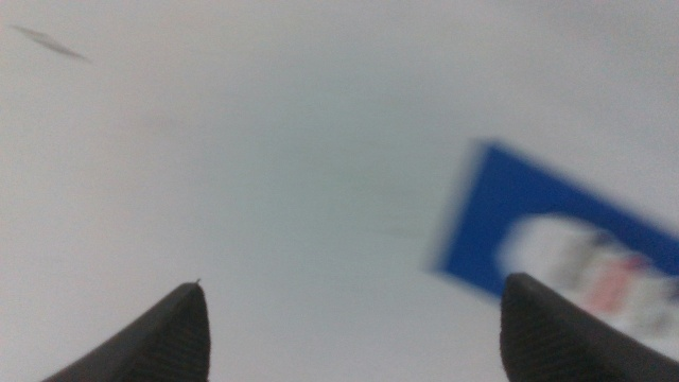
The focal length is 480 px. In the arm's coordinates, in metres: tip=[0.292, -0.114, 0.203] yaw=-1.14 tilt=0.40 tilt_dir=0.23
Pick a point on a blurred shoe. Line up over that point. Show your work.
Blurred shoe: pixel (594, 265)
Going straight down, the gripper lands at: (327, 242)
Gap right in the image ~ 0.172 m
Gap up in the image ~ -0.024 m
Image right, in the arm's axes = (cos(yaw), sin(yaw)) = (cos(-1.14), sin(-1.14)) = (0.418, -0.909)
Image up, in the arm's axes = (-sin(yaw), cos(yaw)) = (0.909, 0.418)
Move = gap right * image right + gap up * image up = 0.172 * (0.418, -0.909) + (-0.024) * (0.909, 0.418) = (0.050, -0.166) m
Goal = tip + move = (0.292, -0.114) + (0.050, -0.166) = (0.342, -0.280) m
Length of the move = sqrt(0.050**2 + (-0.166)**2) = 0.173 m
Lined up before the move (within 0.02 m)? 0.173 >= 0.02, so no
